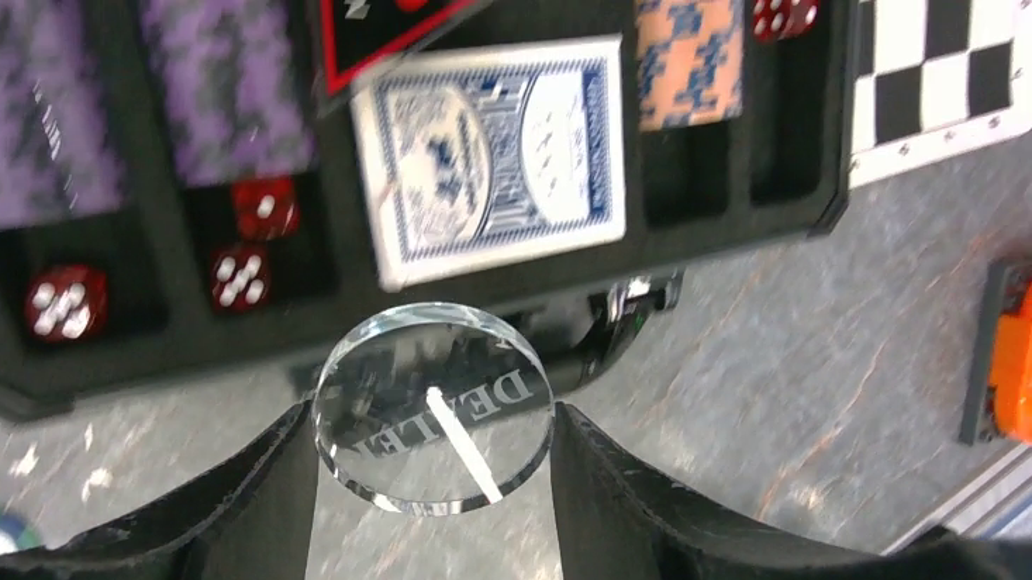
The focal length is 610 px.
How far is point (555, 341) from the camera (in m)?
0.29
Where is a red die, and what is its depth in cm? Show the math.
Pixel: (68, 289)
Opposite edges: (65, 266), (65, 339)
Apparent span = 339 - 266 = 73 px
Real span ≈ 2.1 cm
Depth = focal length · real span / apparent span = 610 · 2.1 / 73 = 17.5 cm
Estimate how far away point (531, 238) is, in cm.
20.4
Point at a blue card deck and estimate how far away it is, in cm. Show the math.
Pixel: (486, 123)
Opposite edges: (482, 49), (514, 262)
Apparent span = √((514 - 482)² + (262 - 49)²) = 215 px
Real span ≈ 6.6 cm
Depth = focal length · real span / apparent span = 610 · 6.6 / 215 = 18.7 cm
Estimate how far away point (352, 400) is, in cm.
13.7
